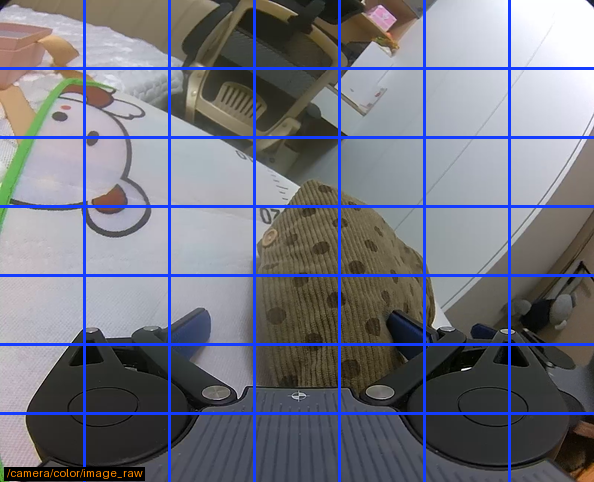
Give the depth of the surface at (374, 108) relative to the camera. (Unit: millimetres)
1400 mm
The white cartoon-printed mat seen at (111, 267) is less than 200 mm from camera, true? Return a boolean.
True
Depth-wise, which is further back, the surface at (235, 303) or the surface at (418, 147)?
The surface at (418, 147)
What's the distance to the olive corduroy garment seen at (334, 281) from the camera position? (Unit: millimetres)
128 mm
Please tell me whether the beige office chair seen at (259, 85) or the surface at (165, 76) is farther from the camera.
The beige office chair seen at (259, 85)
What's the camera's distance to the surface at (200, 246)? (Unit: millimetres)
196 mm
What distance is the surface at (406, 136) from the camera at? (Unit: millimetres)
1113 mm
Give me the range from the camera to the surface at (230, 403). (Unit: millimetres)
58 mm
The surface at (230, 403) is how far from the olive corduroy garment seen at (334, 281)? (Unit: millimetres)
80 mm
